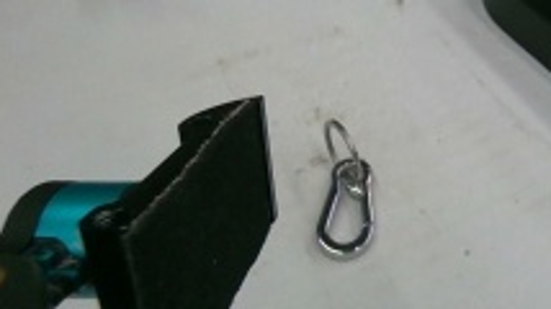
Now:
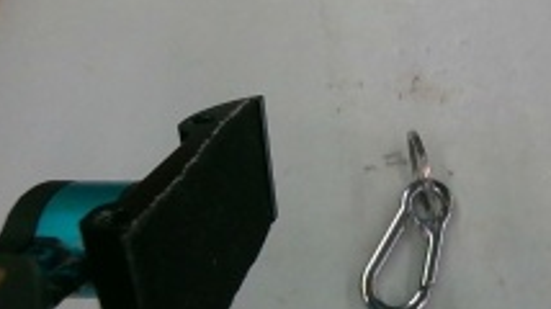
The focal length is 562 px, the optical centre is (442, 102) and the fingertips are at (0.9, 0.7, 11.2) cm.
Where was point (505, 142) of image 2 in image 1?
[397, 131]
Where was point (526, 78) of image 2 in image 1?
[399, 91]
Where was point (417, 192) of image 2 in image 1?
[341, 170]
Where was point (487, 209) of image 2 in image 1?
[397, 172]
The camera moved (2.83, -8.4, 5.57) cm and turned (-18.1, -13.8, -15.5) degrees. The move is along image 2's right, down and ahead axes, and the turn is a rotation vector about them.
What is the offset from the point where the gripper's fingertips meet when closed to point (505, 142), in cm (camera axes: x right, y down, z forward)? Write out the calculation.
Same point in image 1: (397, 131)
Lens distortion: small
Without the rotation = (397, 131) rotated by (18.1, 13.8, 15.5) degrees = (552, -44)
Parallax in y = -44 - 142 = -186 px
Pixels from centre = -44 - 102 = -146 px
Depth = (focal length * move down - pixels from centre * move ahead) / parallax = (562 * (-8.4) - (-146) * 5.57) / (-186) = (-4720.8 - (-813.22)) / (-186) = -3907.58 / (-186) = 21.0 cm
Right of the camera = (x - centre x) * depth / focal length = (505 - 442) * 21.0 / 562 = 2.4 cm
Down from the camera = (y - centre y) * depth / focal length = (142 - 102) * 21.0 / 562 = 1.5 cm
From the fingertips = (right, down, depth) - fingertips = (2.4, 1.5, 21.0) - (0.9, 0.7, 11.2) = (1.5, 0.8, 9.8) cm
If I closed now, would that point be between the fingertips? no
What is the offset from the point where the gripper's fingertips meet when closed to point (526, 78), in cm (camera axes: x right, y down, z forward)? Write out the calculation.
Same point in image 1: (399, 91)
Lens distortion: small
Without the rotation = (399, 91) rotated by (18.1, 13.8, 15.5) degrees = (567, -87)
Parallax in y = -87 - 78 = -165 px
Pixels from centre = -87 - 102 = -189 px
Depth = (focal length * move down - pixels from centre * move ahead) / parallax = (562 * (-8.4) - (-189) * 5.57) / (-165) = (-4720.8 - (-1052.73)) / (-165) = -3668.07 / (-165) = 22.2 cm
Right of the camera = (x - centre x) * depth / focal length = (526 - 442) * 22.2 / 562 = 3.3 cm
Down from the camera = (y - centre y) * depth / focal length = (78 - 102) * 22.2 / 562 = -0.9 cm
From the fingertips = (right, down, depth) - fingertips = (3.3, -0.9, 22.2) - (0.9, 0.7, 11.2) = (2.4, -1.6, 11.0) cm
If I closed now, would that point be between the fingertips? no
